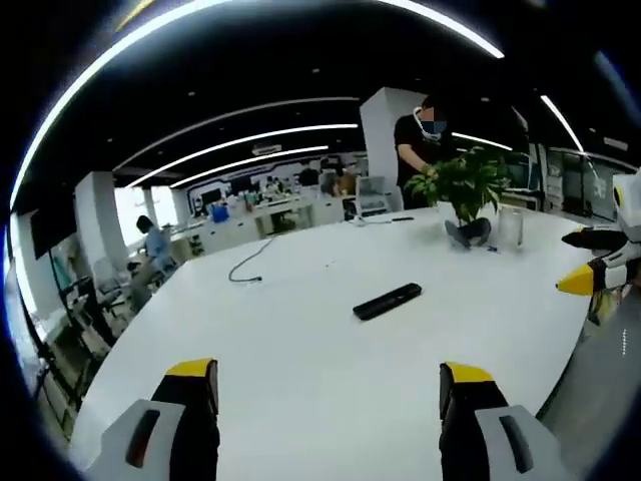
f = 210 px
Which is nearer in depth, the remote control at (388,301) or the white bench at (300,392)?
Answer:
white bench
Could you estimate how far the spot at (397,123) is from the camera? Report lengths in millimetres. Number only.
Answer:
1281
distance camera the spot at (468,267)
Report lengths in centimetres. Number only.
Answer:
46.1
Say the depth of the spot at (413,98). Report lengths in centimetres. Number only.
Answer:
233.7
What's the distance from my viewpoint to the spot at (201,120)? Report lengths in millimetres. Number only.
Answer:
2598
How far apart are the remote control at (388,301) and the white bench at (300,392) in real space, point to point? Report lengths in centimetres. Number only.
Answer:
23.1
